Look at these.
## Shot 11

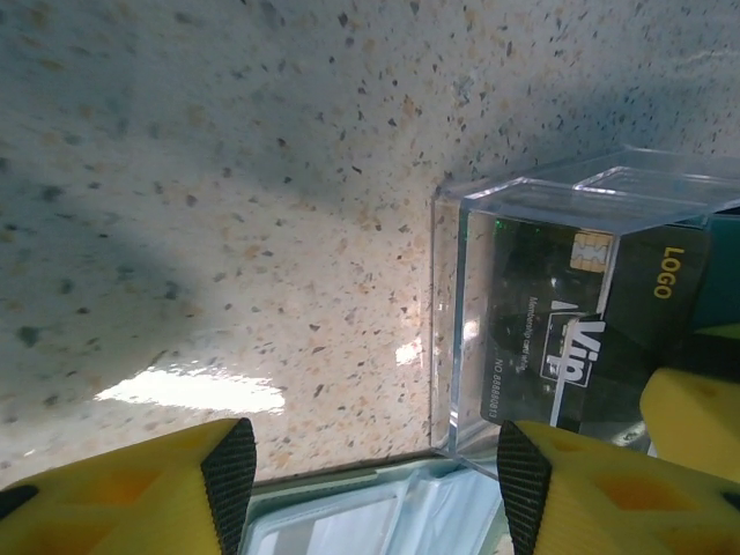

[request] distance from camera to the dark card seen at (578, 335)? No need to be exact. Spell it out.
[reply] one hundred twenty-six millimetres
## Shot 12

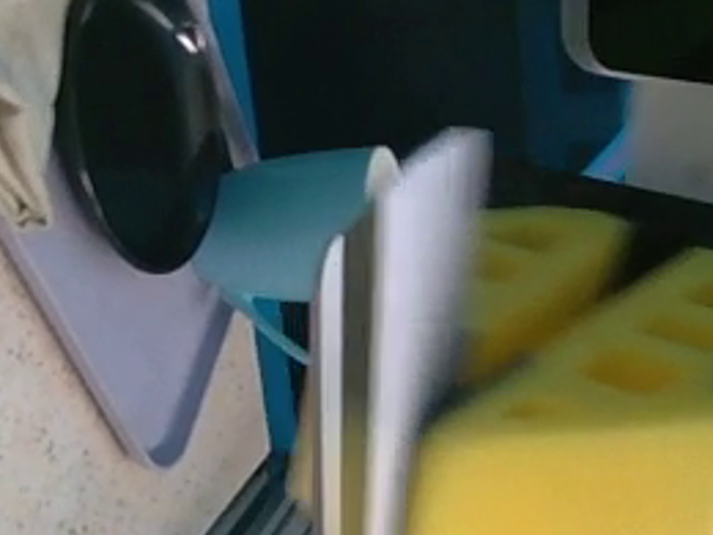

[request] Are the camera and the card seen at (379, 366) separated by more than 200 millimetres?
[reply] no
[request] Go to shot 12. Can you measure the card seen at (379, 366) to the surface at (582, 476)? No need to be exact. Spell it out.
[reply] twenty-six millimetres
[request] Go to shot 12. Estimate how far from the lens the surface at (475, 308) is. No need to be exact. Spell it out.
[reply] one hundred thirty-one millimetres
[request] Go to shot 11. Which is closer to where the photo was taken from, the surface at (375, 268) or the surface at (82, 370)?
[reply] the surface at (82, 370)
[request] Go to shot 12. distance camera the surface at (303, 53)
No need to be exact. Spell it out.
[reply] six hundred ninety-three millimetres
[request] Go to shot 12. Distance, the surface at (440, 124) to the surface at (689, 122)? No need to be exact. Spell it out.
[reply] five hundred nine millimetres
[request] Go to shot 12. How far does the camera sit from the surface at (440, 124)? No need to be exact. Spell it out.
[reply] six hundred eighty-two millimetres
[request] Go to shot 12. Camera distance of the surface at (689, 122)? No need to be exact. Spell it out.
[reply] one hundred seventy-seven millimetres
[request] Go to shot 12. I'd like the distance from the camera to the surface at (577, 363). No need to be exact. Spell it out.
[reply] one hundred eighteen millimetres
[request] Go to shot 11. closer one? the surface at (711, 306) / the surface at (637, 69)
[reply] the surface at (711, 306)
